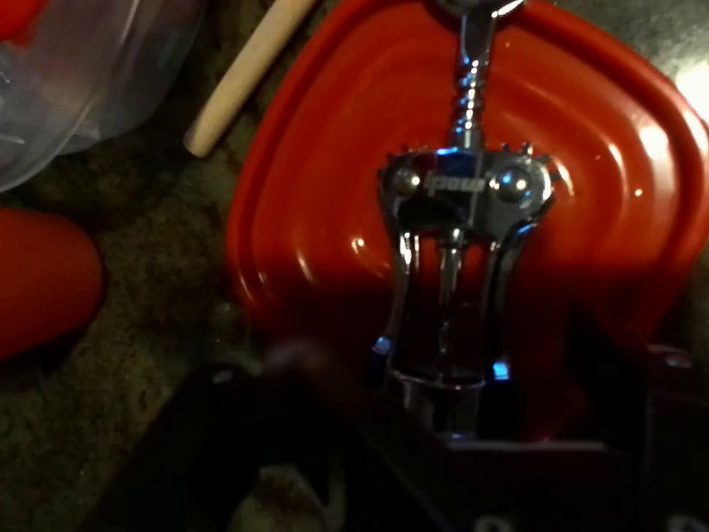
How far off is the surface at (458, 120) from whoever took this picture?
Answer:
18.4 cm
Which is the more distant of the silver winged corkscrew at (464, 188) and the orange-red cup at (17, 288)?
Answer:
the orange-red cup
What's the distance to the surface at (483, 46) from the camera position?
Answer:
18.1 cm
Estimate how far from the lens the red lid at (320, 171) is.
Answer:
21.2 cm
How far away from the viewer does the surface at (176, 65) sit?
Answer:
22.9 cm
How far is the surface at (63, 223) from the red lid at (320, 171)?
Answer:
13.5 cm
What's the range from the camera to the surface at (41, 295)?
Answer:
22.9 cm
